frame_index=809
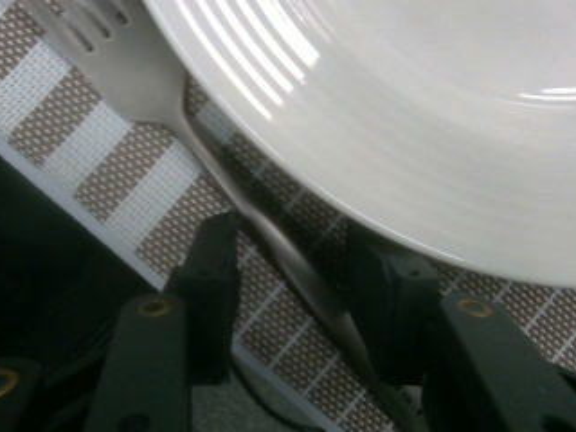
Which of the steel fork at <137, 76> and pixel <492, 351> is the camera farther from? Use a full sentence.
Of the steel fork at <137, 76> and pixel <492, 351>, the more remote from the camera is the steel fork at <137, 76>.
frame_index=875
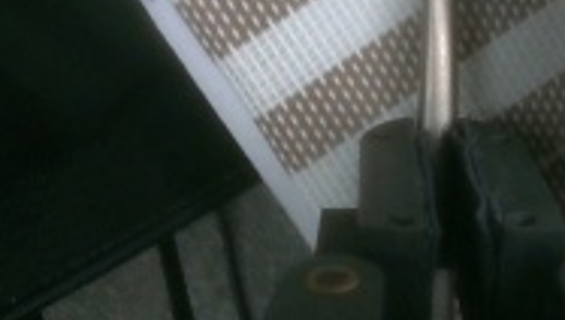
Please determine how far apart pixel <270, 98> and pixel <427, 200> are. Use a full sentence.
A string stretched from pixel <270, 98> to pixel <427, 200> would measure 1.5 in.
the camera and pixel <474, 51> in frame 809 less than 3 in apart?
no
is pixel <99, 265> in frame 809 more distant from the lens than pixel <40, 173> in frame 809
yes
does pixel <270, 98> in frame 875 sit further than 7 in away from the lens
no
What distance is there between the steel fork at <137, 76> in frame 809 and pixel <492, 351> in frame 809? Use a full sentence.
The steel fork at <137, 76> in frame 809 and pixel <492, 351> in frame 809 are 3.9 in apart.
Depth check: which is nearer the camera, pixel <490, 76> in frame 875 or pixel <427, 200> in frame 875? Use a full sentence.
Of the two, pixel <490, 76> in frame 875 and pixel <427, 200> in frame 875, the one nearest the camera is pixel <427, 200> in frame 875.
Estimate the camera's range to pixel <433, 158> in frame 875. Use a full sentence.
Seen from the camera, pixel <433, 158> in frame 875 lies at a depth of 3.5 in.
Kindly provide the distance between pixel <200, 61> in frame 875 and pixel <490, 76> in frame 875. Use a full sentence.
The estimated distance from pixel <490, 76> in frame 875 to pixel <200, 61> in frame 875 is 1.9 in.
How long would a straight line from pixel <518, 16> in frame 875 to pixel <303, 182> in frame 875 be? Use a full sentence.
A string stretched from pixel <518, 16> in frame 875 to pixel <303, 182> in frame 875 would measure 1.8 in.
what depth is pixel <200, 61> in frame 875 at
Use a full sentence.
Pixel <200, 61> in frame 875 has a depth from the camera of 4.1 in.
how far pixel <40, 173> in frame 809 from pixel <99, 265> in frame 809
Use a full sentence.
A straight line from pixel <40, 173> in frame 809 to pixel <99, 265> in frame 809 would be 6.2 in long.
